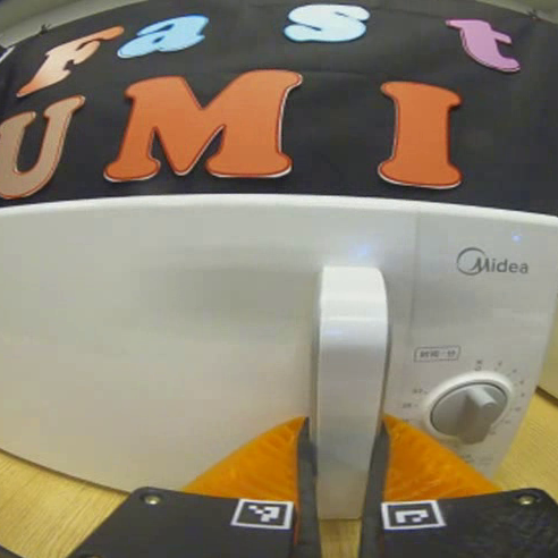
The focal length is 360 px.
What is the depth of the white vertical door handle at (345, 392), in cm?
12.3
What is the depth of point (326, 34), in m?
0.60
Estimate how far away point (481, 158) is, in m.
0.61
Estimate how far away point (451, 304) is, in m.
0.14
